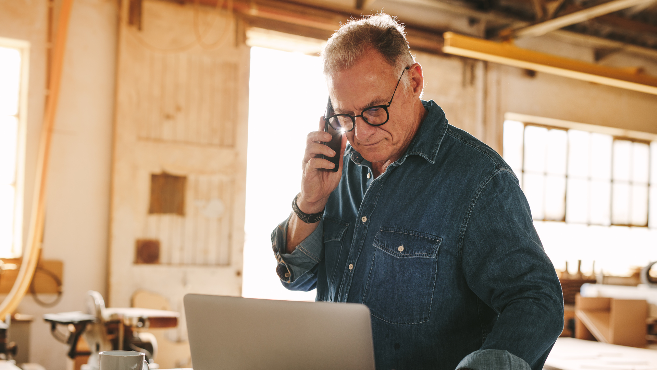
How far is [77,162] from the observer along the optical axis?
427 cm

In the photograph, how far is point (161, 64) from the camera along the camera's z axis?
449 cm

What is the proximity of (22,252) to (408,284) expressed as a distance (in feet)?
12.7

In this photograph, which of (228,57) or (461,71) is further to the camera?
(461,71)

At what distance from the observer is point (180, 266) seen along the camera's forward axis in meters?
4.48

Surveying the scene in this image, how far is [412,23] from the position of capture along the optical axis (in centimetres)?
564

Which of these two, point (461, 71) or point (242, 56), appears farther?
point (461, 71)

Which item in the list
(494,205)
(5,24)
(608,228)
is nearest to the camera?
(494,205)

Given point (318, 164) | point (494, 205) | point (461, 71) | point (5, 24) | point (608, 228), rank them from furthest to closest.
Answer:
1. point (608, 228)
2. point (461, 71)
3. point (5, 24)
4. point (318, 164)
5. point (494, 205)

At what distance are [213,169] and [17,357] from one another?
2.07m

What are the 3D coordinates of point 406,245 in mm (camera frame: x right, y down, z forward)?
(199, 155, 1322)

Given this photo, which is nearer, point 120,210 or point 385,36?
point 385,36

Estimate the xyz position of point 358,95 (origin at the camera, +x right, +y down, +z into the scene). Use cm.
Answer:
(8, -23, 135)

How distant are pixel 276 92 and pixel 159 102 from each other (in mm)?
1248

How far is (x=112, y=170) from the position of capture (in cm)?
433

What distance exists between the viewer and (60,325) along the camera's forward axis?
4.14m

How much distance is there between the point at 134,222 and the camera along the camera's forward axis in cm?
435

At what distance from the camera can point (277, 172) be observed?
5367 mm

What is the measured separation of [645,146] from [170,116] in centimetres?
658

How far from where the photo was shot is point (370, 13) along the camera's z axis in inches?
212

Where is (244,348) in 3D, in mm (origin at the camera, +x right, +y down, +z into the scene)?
(-167, 323, 1024)

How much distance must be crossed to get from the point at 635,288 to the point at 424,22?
11.2 feet

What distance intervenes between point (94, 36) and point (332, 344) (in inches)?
167
